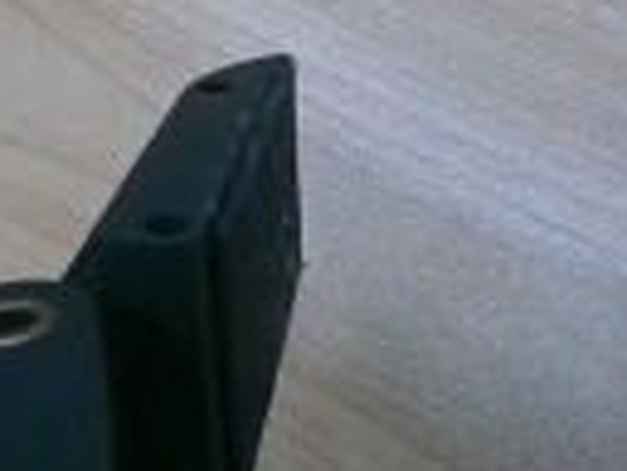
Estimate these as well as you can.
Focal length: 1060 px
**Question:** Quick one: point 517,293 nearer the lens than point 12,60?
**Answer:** Yes.

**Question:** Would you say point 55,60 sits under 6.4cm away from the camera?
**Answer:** No.

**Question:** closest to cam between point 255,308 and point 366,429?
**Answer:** Point 255,308.

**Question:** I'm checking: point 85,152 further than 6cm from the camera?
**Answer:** Yes.

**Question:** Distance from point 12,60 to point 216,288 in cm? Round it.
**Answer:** 9cm.

